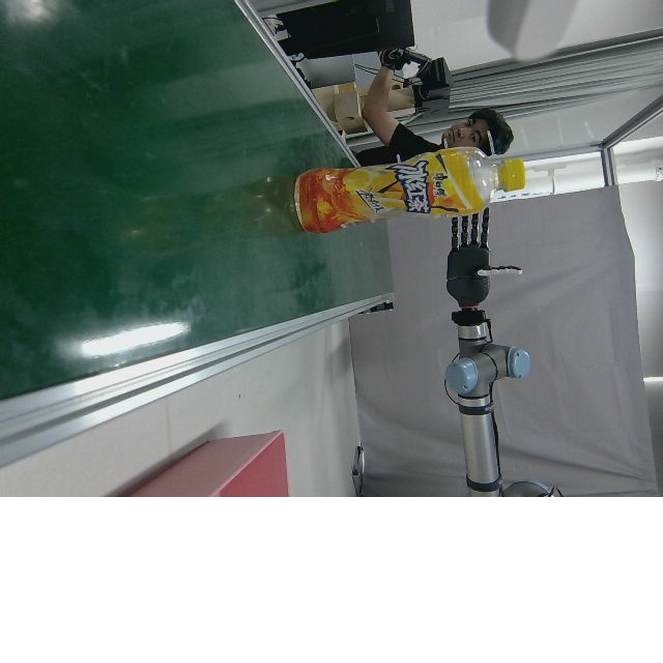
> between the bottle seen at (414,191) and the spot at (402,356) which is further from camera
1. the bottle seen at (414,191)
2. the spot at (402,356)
2
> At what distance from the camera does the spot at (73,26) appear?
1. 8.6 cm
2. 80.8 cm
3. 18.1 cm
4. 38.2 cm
3
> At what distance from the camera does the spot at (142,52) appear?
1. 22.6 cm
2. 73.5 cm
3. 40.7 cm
1
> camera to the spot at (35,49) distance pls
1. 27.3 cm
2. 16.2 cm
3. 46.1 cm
2
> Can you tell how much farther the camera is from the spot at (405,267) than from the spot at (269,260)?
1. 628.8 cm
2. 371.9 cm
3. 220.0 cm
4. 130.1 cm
4
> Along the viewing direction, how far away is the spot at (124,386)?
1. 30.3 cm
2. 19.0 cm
2
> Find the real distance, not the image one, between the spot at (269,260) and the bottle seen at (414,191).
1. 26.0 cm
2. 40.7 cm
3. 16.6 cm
3
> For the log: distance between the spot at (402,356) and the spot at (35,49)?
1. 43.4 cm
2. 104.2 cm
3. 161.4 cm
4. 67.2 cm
3
